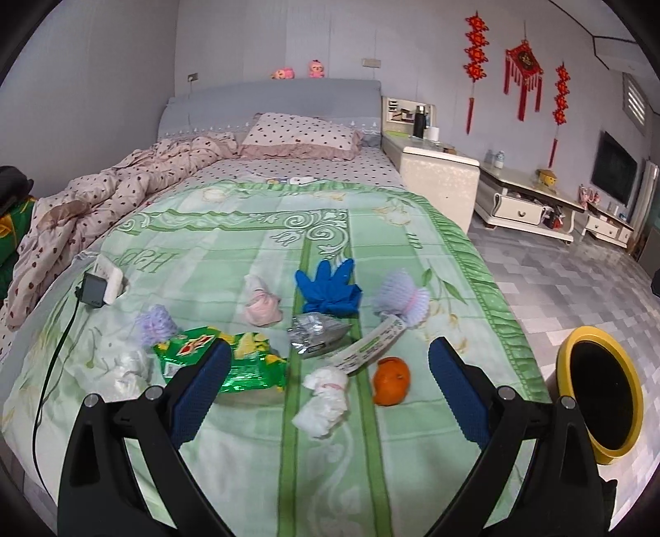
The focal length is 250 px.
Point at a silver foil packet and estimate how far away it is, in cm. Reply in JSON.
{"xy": [318, 335], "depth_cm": 31.4}
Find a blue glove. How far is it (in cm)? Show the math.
Location: (328, 287)
Edges: (303, 297), (357, 284)
Apparent span = sqrt((357 - 303)**2 + (297 - 284)**2) = 56 px
Actual span ~ 8.7 cm
Distance = focal length * actual span / apparent span = 250 * 8.7 / 56 = 38.8 cm
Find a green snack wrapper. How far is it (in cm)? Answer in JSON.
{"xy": [248, 364], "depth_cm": 23.6}
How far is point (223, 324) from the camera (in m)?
0.351
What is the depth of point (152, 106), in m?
1.526
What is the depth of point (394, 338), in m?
0.323
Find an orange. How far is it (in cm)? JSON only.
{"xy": [392, 380], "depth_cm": 24.9}
